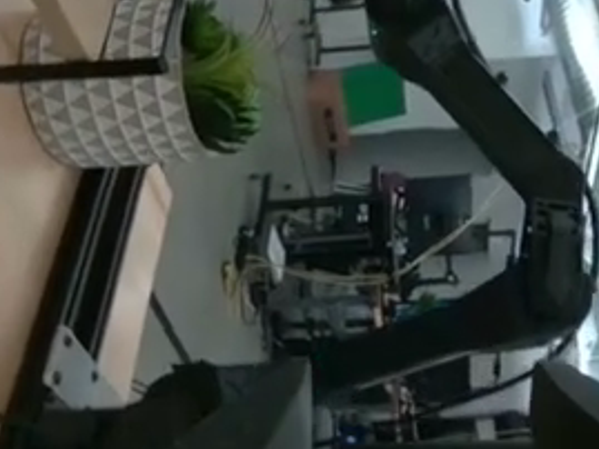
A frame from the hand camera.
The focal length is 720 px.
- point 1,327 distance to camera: 52 cm
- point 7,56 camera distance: 56 cm
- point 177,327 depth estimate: 328 cm
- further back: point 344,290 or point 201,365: point 344,290
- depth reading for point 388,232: 426 cm
